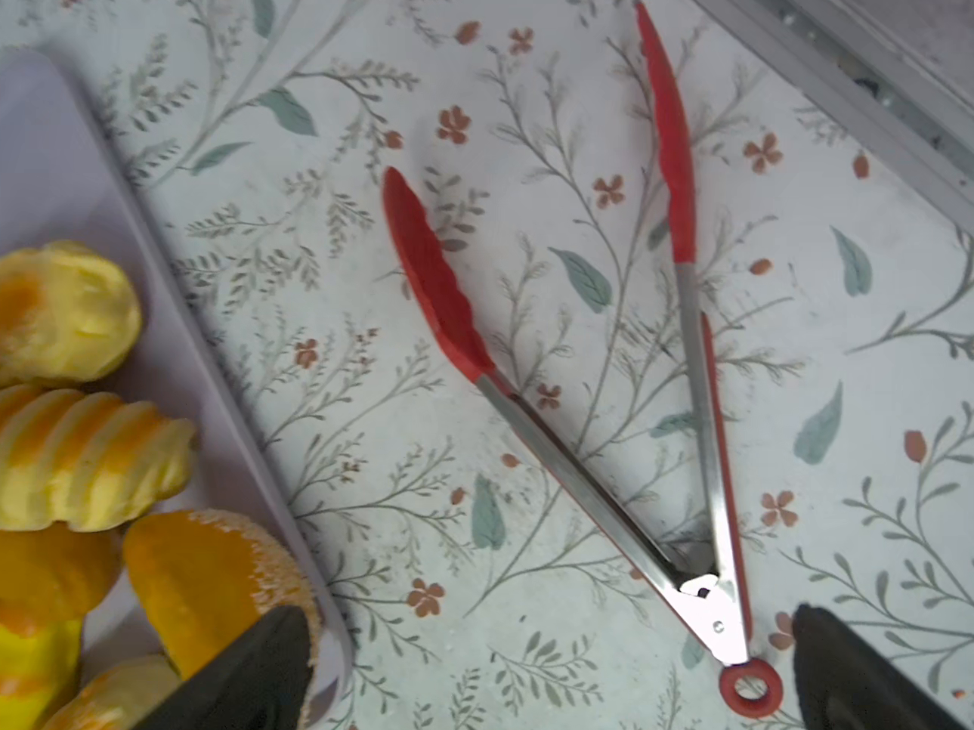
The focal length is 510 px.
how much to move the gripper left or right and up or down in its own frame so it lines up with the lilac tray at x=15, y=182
left: 315 millimetres / up: 35 millimetres
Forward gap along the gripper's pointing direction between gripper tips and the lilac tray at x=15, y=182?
251 millimetres
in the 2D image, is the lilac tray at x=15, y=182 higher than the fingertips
yes
